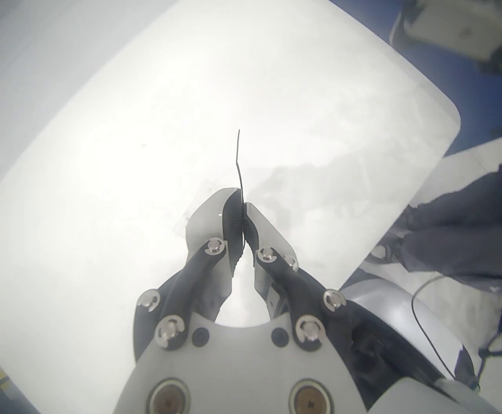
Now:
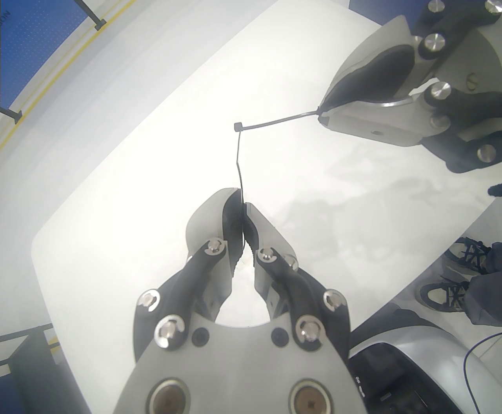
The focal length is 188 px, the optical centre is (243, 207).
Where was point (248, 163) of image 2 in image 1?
[221, 135]
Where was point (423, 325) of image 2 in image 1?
[372, 278]
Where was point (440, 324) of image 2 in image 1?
[382, 275]
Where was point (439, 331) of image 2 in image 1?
[386, 280]
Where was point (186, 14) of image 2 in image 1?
out of view
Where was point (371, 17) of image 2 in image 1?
out of view
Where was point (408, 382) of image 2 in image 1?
[365, 327]
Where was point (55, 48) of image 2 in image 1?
out of view
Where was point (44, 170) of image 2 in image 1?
out of view
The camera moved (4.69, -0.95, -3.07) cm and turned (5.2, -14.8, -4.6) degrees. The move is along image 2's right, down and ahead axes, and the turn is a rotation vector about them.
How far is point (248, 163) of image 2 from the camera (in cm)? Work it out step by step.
Match in image 1: (221, 135)
Lens distortion: small
Without the rotation = (221, 135) rotated by (-5.2, 14.8, 4.6) degrees = (275, 154)
Shift in x = 275 - 248 = 27 px
Pixels from centre = 275 - 243 = 32 px
Depth = (focal length * move right - pixels from centre * move ahead) / shift = (188 * 4.69 - 32 * (-3.07)) / 27 = (881.72 - (-98.24)) / 27 = 979.96 / 27 = 36.3 cm
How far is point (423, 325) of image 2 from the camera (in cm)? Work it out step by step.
Match in image 1: (372, 278)
Lens distortion: too large to triangulate
Estimated depth ≈ 55.4 cm
